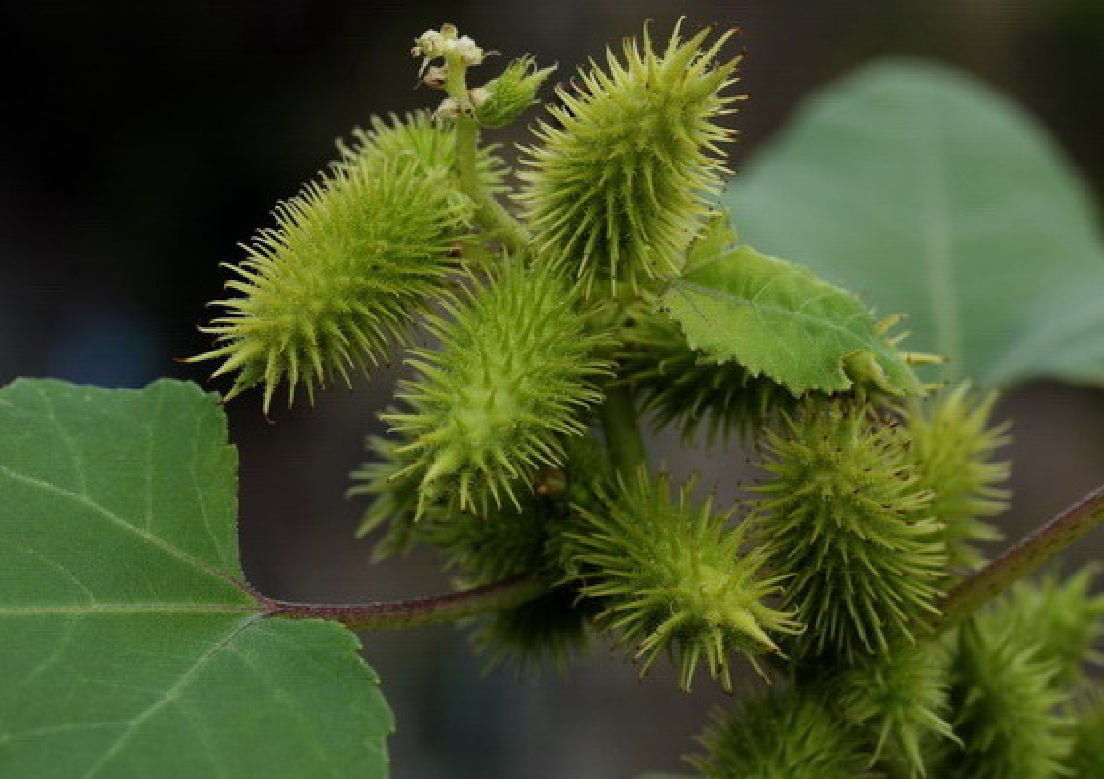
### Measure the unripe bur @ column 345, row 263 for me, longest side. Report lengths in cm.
2.5

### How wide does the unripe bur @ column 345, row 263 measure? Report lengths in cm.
1.3

